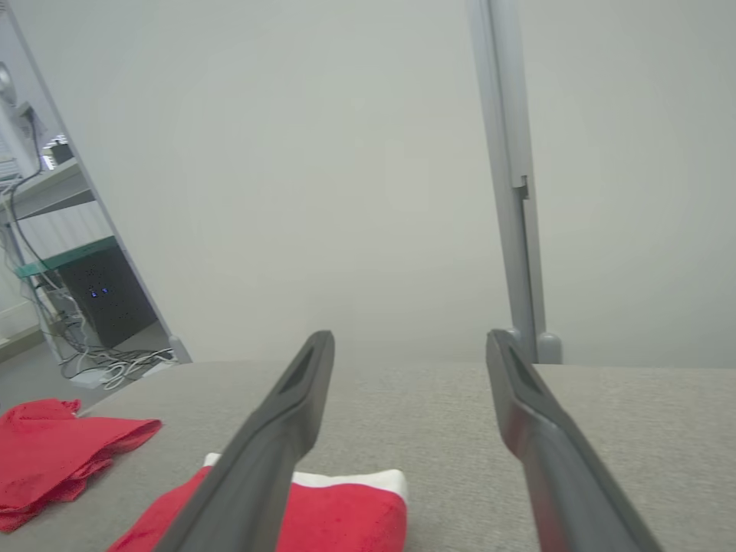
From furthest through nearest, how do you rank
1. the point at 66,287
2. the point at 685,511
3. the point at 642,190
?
the point at 66,287, the point at 642,190, the point at 685,511

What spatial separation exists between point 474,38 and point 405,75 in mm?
110

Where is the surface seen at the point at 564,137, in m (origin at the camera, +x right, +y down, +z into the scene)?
(0.264, -0.187, 0.501)

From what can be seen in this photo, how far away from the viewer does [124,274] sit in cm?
217.7

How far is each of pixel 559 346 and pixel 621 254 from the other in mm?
182

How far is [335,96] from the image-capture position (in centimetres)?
65.0

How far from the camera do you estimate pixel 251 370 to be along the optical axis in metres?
0.514

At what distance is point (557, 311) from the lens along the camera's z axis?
59.3cm

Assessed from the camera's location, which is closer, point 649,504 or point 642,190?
point 649,504

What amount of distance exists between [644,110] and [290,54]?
0.535 m

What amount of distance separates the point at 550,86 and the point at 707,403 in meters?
0.419

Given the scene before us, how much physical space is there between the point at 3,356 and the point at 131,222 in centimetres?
220.1

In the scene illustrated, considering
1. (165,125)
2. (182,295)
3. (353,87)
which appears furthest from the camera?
(182,295)

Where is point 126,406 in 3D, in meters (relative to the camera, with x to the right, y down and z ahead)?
(-0.314, 0.171, 0.503)

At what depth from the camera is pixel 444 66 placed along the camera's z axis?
1.822 feet

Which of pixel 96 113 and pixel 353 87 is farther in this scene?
pixel 96 113

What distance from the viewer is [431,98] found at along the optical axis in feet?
1.904

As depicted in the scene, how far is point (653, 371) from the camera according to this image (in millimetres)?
306

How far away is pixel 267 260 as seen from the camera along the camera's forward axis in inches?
34.09

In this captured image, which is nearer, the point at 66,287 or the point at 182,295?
the point at 182,295

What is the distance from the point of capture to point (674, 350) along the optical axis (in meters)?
0.526

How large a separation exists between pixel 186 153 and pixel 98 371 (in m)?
1.422

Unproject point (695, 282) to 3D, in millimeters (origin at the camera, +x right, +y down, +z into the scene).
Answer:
(457, 7, 482)
